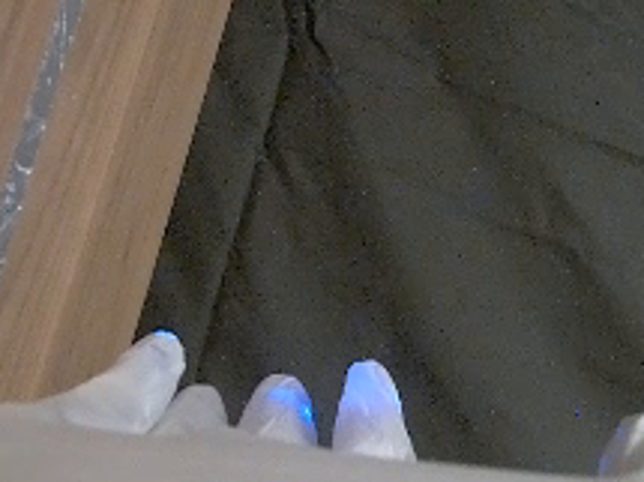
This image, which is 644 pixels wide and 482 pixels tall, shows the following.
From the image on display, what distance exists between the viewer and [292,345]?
1.655ft

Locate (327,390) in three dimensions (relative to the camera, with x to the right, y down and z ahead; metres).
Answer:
(0.005, 0.107, 0.498)

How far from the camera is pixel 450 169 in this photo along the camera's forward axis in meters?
0.556

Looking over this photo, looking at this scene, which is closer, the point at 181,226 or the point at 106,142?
the point at 106,142

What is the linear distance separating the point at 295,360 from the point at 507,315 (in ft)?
0.574

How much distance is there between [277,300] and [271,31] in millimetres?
202

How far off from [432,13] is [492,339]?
0.259 metres

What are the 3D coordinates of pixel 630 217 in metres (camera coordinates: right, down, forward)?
(0.263, -0.016, 0.569)

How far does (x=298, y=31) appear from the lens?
1.859ft

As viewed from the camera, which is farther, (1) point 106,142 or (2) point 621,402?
(2) point 621,402

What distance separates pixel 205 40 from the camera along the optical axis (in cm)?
49.1

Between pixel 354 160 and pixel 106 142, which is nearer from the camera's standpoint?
pixel 106 142

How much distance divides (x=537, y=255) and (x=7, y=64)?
43.1cm

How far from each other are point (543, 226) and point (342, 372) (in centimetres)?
20.4

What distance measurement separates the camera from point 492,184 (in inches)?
21.96

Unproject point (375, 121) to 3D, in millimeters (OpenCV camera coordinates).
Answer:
(45, -86, 557)

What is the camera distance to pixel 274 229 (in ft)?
1.724

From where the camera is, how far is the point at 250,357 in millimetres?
500

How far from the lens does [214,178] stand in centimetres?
52.8

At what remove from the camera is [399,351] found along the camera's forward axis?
1.675 ft

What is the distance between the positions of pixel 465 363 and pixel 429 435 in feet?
0.198
